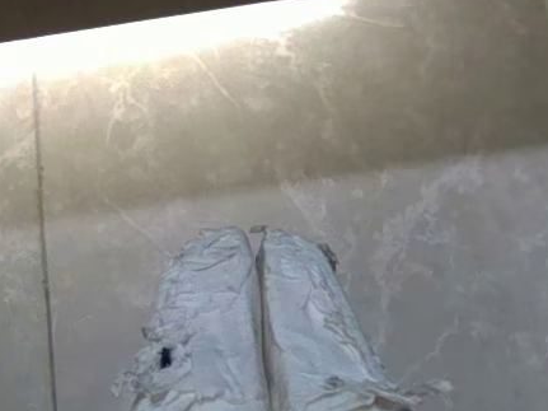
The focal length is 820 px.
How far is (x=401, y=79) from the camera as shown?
0.863m

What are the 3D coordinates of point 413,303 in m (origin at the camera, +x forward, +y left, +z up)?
(0.757, -0.129, -0.092)

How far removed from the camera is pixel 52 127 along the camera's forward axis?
32.41 inches

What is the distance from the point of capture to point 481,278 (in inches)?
30.34

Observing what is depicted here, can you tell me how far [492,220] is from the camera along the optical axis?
799 mm

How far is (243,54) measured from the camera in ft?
2.833

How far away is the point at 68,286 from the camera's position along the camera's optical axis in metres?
0.746

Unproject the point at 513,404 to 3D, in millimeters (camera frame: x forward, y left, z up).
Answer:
(715, -209, -175)

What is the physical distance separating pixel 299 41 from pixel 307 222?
0.199 meters

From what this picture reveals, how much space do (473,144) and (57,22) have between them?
42.2 centimetres

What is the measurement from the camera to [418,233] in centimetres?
79.1

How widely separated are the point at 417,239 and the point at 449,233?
0.031 meters

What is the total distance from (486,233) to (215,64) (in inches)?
12.54

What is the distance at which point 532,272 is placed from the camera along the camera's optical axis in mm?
774

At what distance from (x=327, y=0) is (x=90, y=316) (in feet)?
1.372

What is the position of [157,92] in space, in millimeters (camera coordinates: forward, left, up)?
(842, 118, 113)

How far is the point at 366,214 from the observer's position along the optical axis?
79.7cm

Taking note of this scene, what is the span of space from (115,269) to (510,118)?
1.378 ft
